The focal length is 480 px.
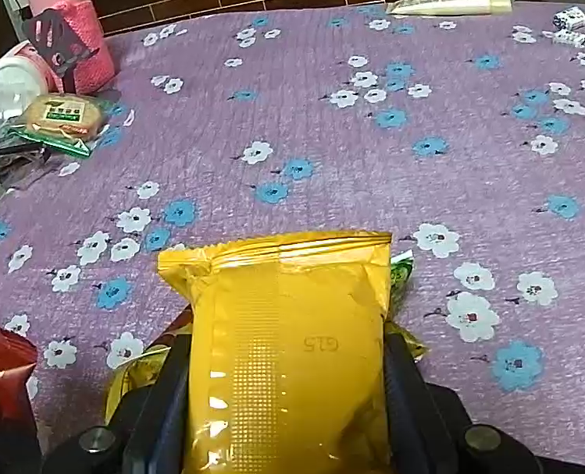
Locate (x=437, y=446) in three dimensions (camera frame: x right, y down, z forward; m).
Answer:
(0.025, 0.037, 0.076)

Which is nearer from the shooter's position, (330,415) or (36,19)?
(330,415)

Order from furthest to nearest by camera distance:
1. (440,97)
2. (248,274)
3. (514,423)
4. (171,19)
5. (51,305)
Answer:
(171,19), (440,97), (51,305), (514,423), (248,274)

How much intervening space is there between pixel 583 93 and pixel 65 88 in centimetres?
50.7

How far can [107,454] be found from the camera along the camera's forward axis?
0.073 metres

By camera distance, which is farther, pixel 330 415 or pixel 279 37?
pixel 279 37

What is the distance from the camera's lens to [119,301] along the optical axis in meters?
0.239

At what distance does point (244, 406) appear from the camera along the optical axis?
0.311ft

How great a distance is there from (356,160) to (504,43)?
21.9 cm

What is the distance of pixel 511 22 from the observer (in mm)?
421

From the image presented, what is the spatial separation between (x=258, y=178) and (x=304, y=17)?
0.306m

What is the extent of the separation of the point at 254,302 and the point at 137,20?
1.288 metres

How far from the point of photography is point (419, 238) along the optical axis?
0.232 metres

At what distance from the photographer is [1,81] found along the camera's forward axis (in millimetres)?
460

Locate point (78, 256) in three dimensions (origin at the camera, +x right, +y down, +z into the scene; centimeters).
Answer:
(-13.1, 1.3, 27.3)

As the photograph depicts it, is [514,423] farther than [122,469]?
Yes

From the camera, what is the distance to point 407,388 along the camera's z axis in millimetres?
94

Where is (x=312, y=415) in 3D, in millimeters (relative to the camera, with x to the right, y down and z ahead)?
(4, 37, 95)

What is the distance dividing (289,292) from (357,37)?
1.298 feet

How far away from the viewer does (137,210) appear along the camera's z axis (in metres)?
0.300

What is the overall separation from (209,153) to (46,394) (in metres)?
0.201

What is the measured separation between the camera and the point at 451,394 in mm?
94

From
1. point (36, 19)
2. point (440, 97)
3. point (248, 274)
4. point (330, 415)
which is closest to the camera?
point (330, 415)
